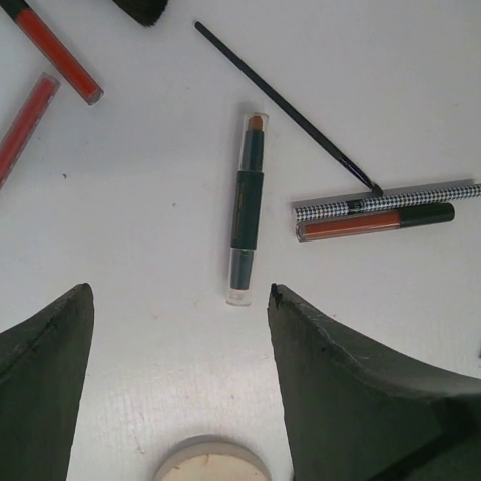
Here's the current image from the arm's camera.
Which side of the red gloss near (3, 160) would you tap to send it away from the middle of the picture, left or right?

Right.

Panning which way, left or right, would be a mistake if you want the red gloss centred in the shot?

Right.

